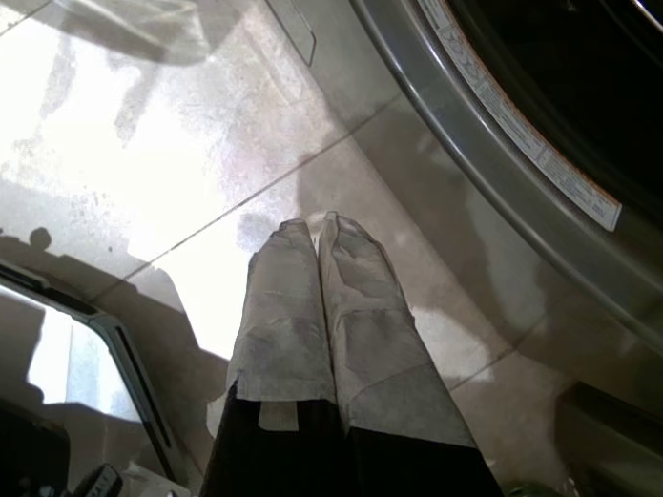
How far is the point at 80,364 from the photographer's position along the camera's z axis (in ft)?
1.701

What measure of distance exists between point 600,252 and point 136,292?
54.8 centimetres

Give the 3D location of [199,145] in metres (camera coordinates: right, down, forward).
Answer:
(-0.171, -0.134, 0.795)

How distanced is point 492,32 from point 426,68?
2.26 inches

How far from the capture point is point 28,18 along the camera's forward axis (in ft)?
2.544

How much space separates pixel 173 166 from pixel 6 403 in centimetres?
37.3

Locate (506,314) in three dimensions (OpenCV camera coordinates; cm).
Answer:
(19.8, 7.6, 73.7)

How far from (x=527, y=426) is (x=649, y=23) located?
1.767 ft

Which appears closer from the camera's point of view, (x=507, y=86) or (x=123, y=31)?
(x=507, y=86)

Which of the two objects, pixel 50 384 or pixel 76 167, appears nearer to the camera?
pixel 50 384

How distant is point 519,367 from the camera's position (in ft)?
2.667

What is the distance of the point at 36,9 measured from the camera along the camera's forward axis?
776 millimetres

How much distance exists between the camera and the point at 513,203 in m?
0.473

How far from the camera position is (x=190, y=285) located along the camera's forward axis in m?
0.793

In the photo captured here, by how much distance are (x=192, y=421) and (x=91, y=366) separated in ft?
0.903

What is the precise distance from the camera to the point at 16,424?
52.7cm

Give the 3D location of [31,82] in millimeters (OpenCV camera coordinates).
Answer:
(-392, -217, 776)

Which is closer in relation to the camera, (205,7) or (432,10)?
(432,10)

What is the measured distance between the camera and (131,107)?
2.583ft

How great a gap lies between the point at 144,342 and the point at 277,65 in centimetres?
39.5

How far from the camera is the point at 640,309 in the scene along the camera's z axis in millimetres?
440
